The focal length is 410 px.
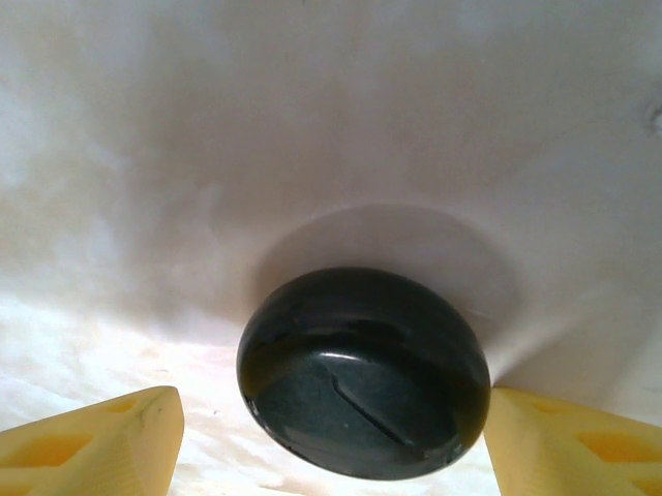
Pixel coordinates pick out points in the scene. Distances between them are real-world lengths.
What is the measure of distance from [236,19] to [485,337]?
73 mm

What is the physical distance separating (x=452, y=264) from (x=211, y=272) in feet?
0.17

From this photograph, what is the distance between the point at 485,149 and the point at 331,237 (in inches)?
1.23

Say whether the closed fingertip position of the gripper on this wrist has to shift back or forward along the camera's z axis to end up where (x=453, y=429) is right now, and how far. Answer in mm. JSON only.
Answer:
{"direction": "back", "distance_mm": 20}

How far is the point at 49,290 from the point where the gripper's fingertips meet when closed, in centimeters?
8.1

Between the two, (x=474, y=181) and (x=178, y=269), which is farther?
(x=178, y=269)

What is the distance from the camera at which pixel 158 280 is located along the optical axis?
0.10 meters

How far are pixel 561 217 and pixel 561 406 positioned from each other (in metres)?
0.04

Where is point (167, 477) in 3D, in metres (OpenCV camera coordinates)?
(-0.036, 0.049, 0.087)

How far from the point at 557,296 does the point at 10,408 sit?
187 mm

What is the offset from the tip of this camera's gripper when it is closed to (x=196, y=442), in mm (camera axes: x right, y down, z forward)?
(-45, 28, 40)

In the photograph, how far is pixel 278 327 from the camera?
7.5 centimetres

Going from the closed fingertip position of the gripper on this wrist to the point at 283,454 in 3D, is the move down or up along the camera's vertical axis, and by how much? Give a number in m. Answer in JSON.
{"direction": "down", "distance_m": 0.027}

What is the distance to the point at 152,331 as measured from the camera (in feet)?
0.35

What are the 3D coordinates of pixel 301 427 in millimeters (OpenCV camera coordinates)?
(-6, 35, 82)

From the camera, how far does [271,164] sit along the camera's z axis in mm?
73

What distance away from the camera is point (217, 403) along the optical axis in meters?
0.12

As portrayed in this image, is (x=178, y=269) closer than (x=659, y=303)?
No

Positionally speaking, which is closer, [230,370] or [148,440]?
[148,440]

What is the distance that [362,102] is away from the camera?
0.06m

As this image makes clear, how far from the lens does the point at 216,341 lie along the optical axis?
103mm

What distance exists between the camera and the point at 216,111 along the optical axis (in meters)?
0.07

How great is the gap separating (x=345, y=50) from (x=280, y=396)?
62 millimetres

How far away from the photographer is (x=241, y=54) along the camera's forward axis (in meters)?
0.06

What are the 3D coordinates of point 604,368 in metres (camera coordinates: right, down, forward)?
(0.054, 0.023, 0.080)
